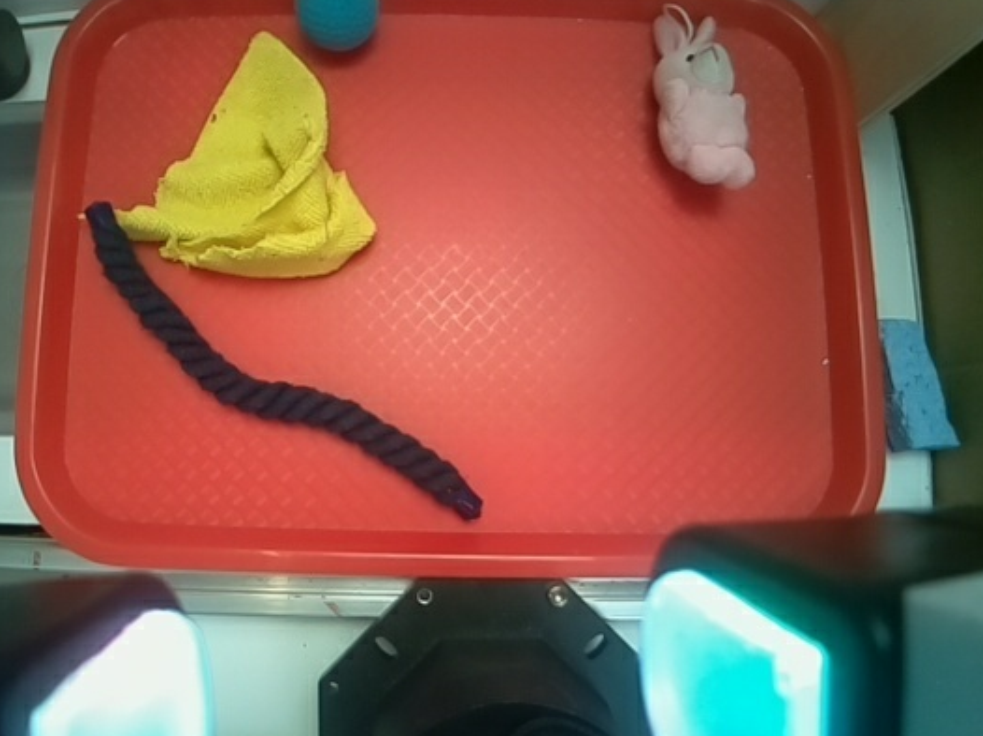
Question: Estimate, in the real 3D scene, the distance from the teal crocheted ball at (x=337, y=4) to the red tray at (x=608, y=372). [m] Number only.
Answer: 0.21

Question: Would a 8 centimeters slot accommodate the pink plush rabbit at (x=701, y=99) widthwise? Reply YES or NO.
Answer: YES

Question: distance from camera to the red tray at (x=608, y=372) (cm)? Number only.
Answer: 29

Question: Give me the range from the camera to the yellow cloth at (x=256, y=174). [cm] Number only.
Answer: 28

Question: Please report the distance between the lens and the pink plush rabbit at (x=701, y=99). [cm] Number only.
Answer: 27

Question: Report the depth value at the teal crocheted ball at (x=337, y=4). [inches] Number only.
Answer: 11

